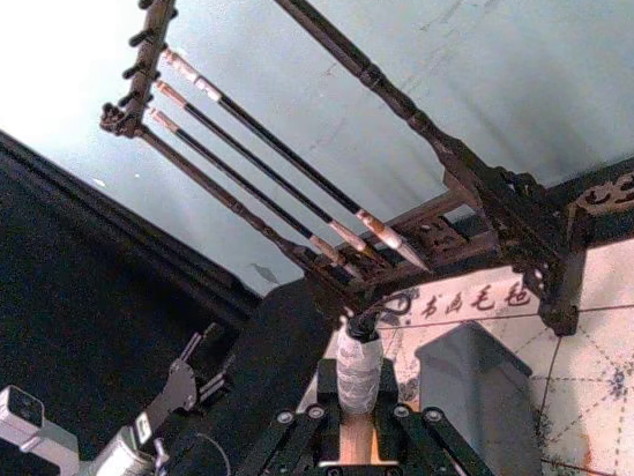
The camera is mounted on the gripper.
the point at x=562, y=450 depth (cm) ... 25
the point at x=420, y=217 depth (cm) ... 34
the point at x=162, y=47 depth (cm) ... 34
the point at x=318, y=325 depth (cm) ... 67
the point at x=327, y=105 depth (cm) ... 48
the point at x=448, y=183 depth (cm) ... 30
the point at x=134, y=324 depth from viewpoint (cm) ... 101
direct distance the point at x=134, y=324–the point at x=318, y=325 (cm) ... 53
